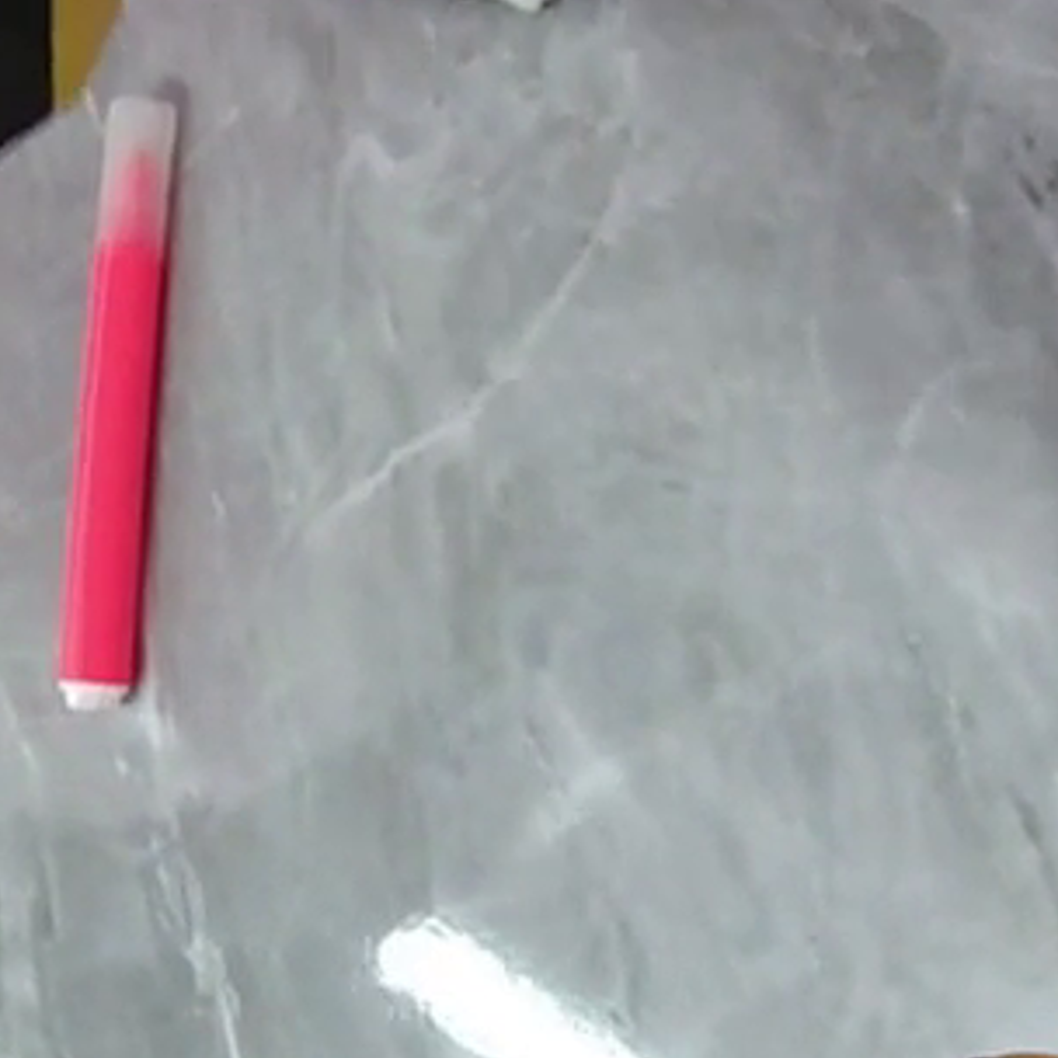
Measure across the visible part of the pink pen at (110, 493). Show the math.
True size ≈ 13.4 cm
Edges: (96, 709), (138, 98)
Apparent size = √((138 − 96)² + (709 − 98)²) = 612 px
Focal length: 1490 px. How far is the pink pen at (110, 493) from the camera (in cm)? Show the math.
Depth = focal length × true size / apparent size = 1490 × 13.4 / 612 = 32.6 cm
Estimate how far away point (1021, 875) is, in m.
0.191
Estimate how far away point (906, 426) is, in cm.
21.4
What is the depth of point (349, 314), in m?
0.289
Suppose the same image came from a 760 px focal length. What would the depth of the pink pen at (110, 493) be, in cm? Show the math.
Depth = focal length × true size / apparent size = 760 × 13.4 / 612 = 16.6 cm
